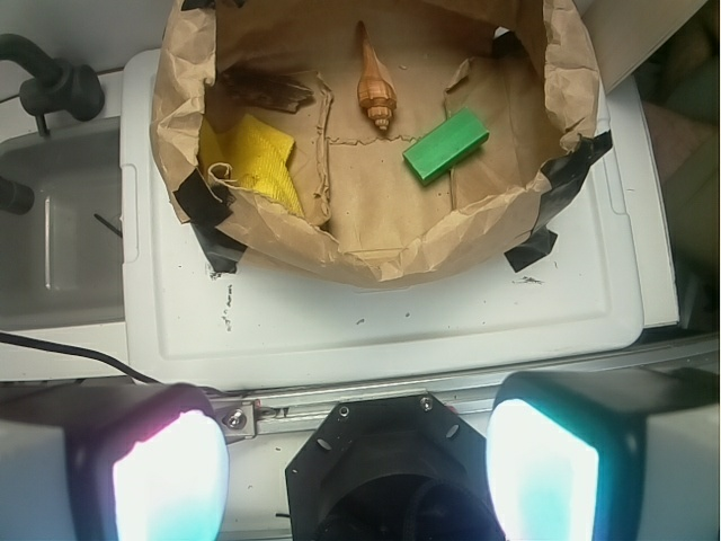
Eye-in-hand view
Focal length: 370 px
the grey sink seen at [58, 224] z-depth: 314 mm
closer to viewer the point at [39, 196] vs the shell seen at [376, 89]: The shell seen at [376, 89]
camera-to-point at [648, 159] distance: 292 mm
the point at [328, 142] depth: 300 mm
